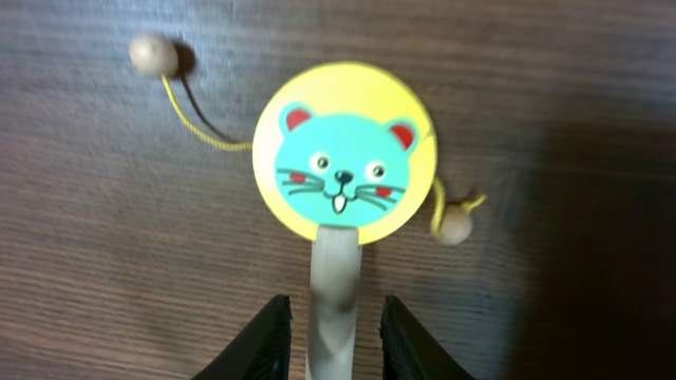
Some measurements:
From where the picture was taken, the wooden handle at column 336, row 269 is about 9.8cm away.
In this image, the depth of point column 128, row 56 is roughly 9.9cm.
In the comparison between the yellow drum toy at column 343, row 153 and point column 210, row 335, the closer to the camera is the yellow drum toy at column 343, row 153.
